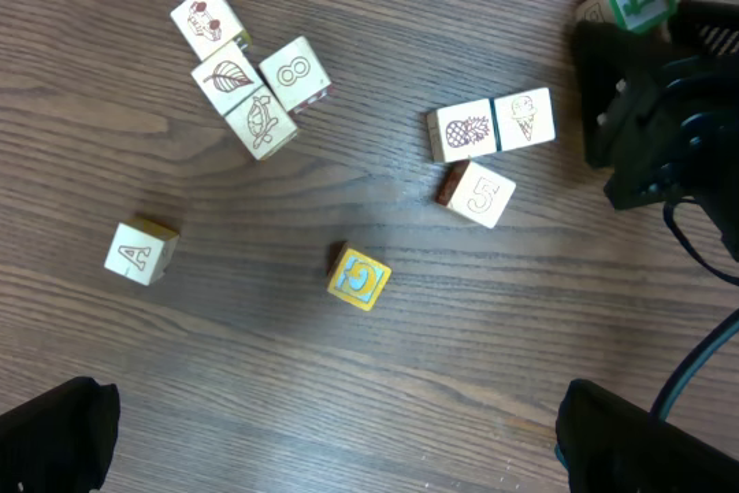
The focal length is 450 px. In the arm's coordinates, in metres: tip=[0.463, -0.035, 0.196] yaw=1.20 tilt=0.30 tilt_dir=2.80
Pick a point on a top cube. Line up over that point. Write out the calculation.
Top cube: pixel (199, 21)
Spot straight below the gripper: (322, 252)
Offset right in the picture ≈ -0.068 m
Offset up in the picture ≈ 0.133 m
Picture right, in the arm's axes = (cos(yaw), sin(yaw)) = (cos(1.20), sin(1.20)) = (0.362, 0.932)
Picture up, in the arm's axes = (-sin(yaw), cos(yaw)) = (-0.932, 0.362)
Move = offset right * picture right + offset up * picture up = -0.068 * (0.362, 0.932) + 0.133 * (-0.932, 0.362) = (-0.149, -0.015) m
New position = tip + move = (0.463, -0.035) + (-0.149, -0.015) = (0.314, -0.050) m
Length of the move = sqrt((-0.149)^2 + (-0.015)^2) = 0.150 m
Lined up before the move (within 0.02 m)? 0.150 >= 0.02, so no
